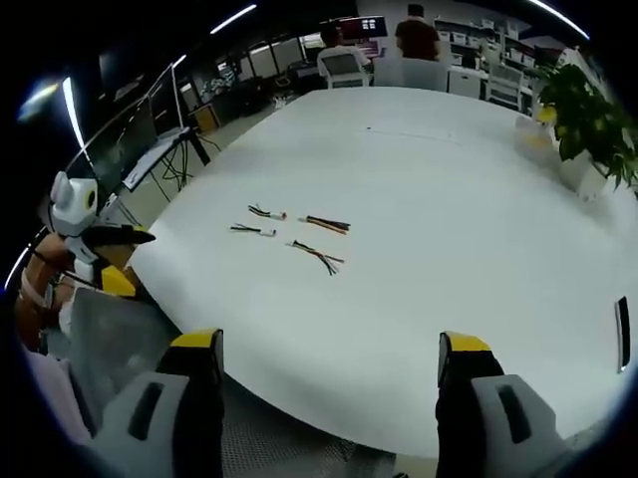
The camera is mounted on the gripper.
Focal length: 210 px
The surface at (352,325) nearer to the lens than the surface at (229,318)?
yes
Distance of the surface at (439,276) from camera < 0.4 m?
yes
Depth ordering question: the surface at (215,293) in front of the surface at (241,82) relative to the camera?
yes
